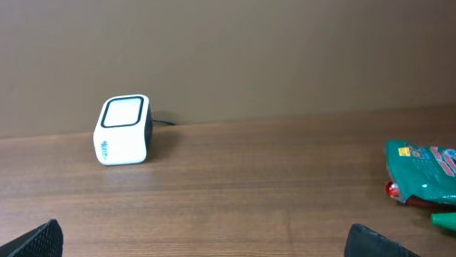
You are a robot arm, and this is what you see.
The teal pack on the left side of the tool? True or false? False.
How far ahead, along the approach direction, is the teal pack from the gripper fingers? Estimated 8.5 inches.
